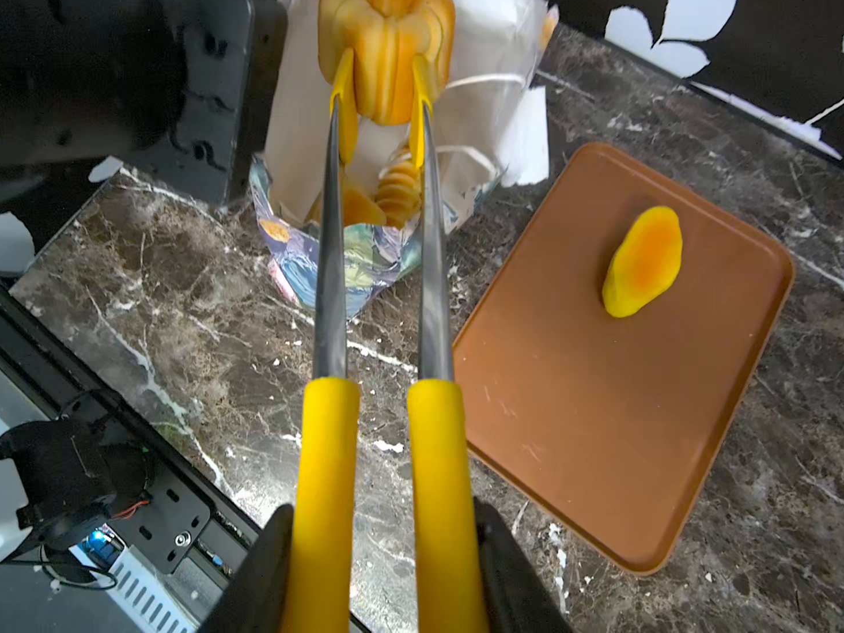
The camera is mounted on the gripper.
Input: Which side of centre, left or right, is the only one the oval bun at (643, 262) is present in?
[A] left [B] right
Output: B
Input: To move the oval bun at (643, 262) to the centre of the picture, should it be slid right or left?
[A] left [B] right
Output: A
